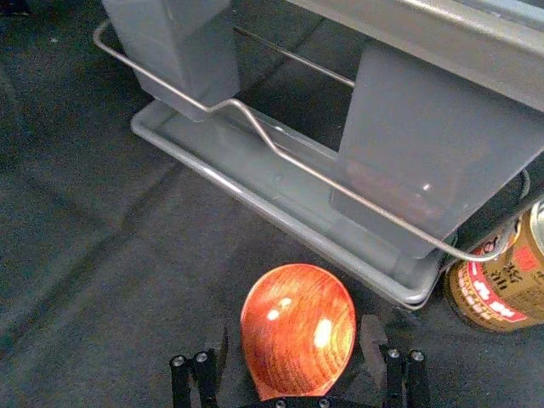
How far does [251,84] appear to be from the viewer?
0.967 ft

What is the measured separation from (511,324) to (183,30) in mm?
222

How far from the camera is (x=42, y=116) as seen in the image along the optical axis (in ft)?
0.91

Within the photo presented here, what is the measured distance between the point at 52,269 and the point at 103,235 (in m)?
0.04

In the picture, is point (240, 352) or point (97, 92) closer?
point (240, 352)

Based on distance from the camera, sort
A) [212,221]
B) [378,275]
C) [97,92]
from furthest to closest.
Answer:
[97,92] → [212,221] → [378,275]

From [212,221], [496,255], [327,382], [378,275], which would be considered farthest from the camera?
[212,221]

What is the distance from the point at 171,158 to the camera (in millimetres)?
258

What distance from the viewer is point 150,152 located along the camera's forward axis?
260mm

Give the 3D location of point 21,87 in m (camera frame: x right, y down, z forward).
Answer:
(-0.222, -0.105, 0.295)

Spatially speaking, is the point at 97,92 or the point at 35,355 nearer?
the point at 35,355

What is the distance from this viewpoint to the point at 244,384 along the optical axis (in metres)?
0.19

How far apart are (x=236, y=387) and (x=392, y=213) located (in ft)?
0.43

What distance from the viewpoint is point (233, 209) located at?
237mm

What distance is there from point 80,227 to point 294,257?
14.9cm

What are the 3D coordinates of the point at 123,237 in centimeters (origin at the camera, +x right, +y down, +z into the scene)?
(-10.1, 2.2, 22.7)

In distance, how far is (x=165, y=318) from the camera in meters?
0.20

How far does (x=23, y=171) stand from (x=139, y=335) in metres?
0.16

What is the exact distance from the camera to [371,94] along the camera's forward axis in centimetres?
11.3

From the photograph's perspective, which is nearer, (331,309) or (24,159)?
(331,309)

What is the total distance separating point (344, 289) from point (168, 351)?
109mm

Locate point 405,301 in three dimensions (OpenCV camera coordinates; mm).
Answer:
(77, 55, 190)

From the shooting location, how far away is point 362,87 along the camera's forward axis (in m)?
0.12
